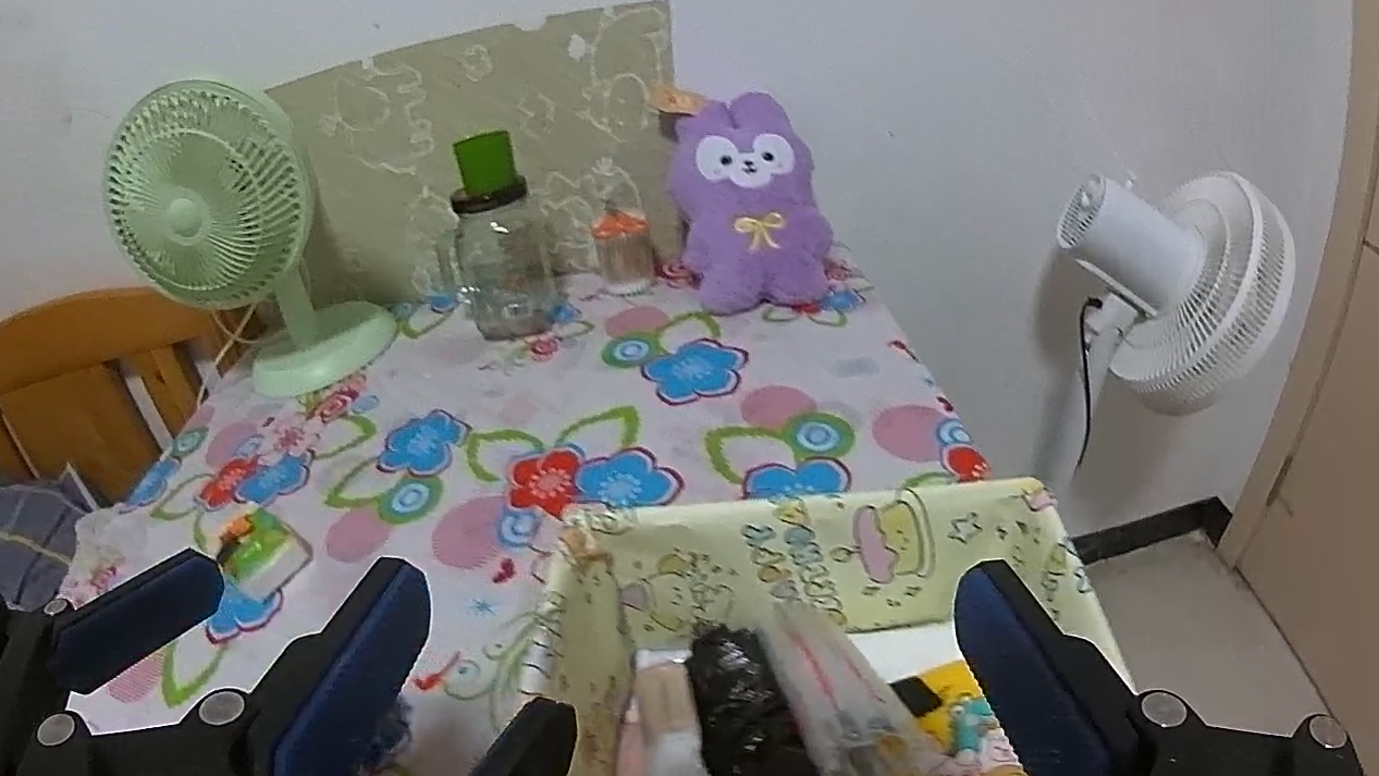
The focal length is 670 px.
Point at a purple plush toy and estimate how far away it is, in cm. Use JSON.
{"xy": [740, 165], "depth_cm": 59.2}
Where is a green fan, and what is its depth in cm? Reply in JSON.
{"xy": [208, 191], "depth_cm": 42.4}
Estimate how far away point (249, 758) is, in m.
0.06
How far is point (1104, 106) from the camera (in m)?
0.66
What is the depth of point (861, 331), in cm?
55.8
